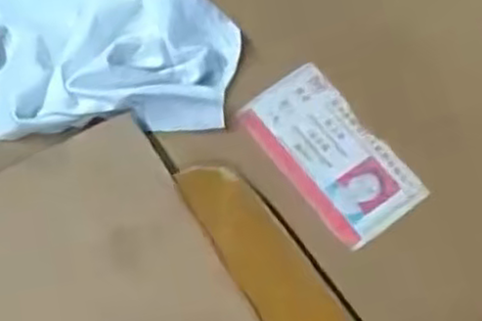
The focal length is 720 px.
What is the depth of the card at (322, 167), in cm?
37.4
